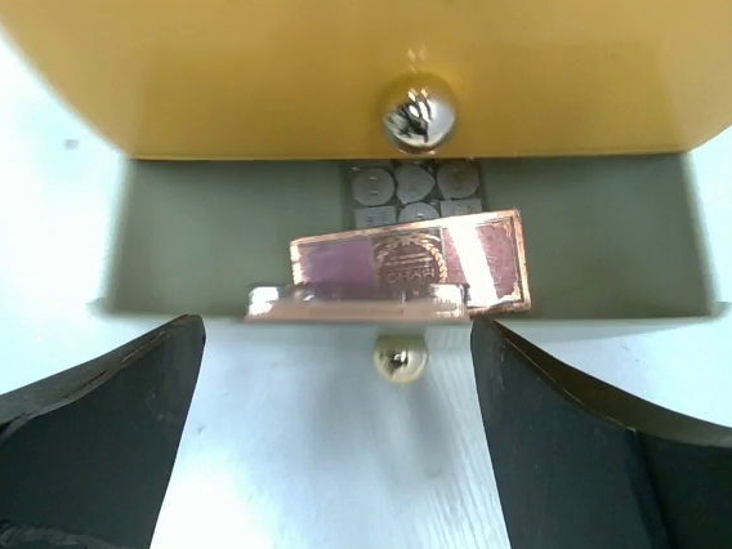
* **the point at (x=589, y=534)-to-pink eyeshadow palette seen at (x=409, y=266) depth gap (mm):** 137
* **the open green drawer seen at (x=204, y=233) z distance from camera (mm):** 212
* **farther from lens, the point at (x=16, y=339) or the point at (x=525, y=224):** point at (x=16, y=339)
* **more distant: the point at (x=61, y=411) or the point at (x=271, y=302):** point at (x=271, y=302)
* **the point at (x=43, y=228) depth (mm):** 281
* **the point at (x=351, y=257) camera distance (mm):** 215
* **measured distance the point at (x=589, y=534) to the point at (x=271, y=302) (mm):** 140
